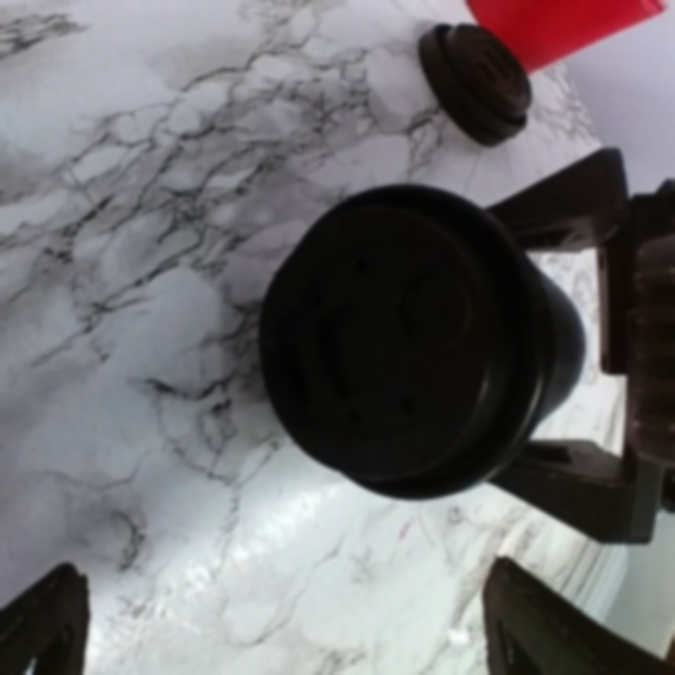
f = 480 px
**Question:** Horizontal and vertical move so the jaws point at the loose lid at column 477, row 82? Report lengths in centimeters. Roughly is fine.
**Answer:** right 11, then up 13

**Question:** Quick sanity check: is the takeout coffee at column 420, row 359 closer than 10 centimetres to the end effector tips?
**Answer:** yes

